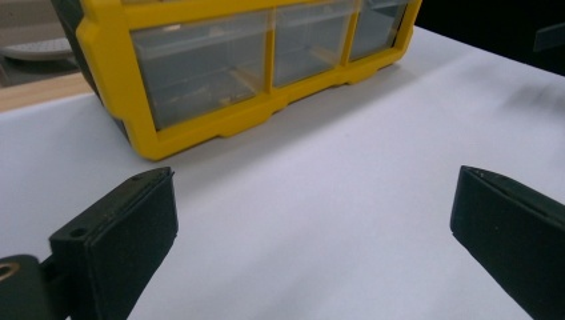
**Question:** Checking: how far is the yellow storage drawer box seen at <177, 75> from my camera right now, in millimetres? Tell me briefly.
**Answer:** 220 mm, roughly.

